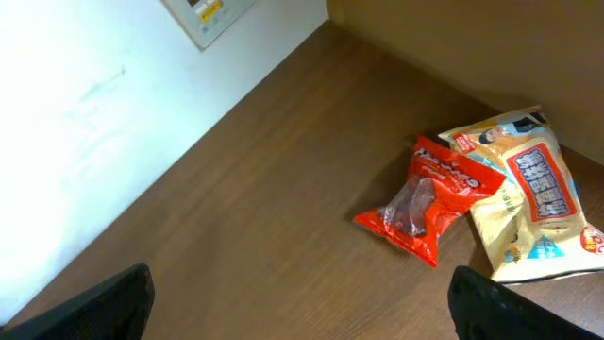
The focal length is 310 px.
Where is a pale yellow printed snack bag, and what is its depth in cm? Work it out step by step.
Position in the image: (544, 245)
Edge pixels: (496, 116), (555, 276)
Size in pixels = √((555 − 496)² + (276 − 116)²) = 171 px
Actual size ≈ 18.9 cm
Depth = focal length × actual size ÷ size in pixels = 310 × 18.9 ÷ 171 = 34.3 cm
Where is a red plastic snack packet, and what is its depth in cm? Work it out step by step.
Position in the image: (466, 182)
Edge pixels: (394, 244), (464, 156)
Size in pixels = √((464 − 394)² + (244 − 156)²) = 112 px
Actual size ≈ 13.5 cm
Depth = focal length × actual size ÷ size in pixels = 310 × 13.5 ÷ 112 = 37.4 cm
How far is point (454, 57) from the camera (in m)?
0.427
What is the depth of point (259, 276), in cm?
43.0
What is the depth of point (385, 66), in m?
0.515
